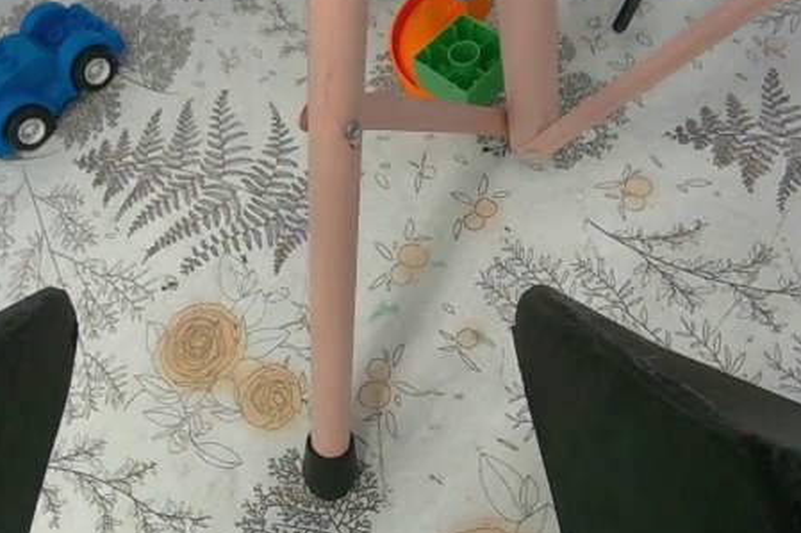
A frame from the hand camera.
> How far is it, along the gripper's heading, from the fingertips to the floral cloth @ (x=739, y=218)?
10.4 centimeters
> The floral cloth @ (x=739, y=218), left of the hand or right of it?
Right
